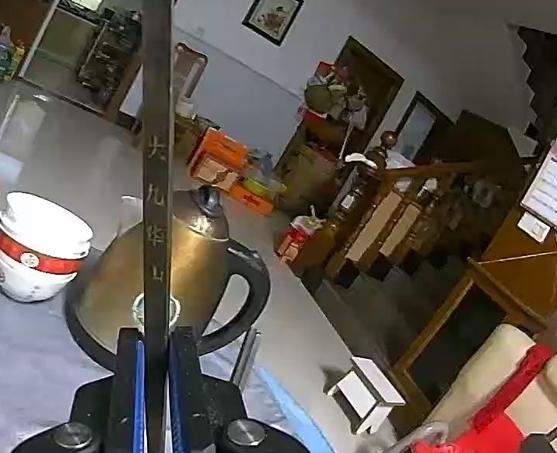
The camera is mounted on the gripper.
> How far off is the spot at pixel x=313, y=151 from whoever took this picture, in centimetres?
Close to 510.4 cm.
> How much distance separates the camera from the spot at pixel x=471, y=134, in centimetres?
I'd say 577.9 cm.
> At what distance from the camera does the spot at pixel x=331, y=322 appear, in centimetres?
Around 302.2 cm.
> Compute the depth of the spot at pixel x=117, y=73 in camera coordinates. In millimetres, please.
The spot at pixel x=117, y=73 sits about 4514 mm away.
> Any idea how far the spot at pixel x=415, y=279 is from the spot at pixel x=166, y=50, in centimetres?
I get 357.0 cm.
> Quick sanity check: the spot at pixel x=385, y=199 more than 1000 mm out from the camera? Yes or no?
yes
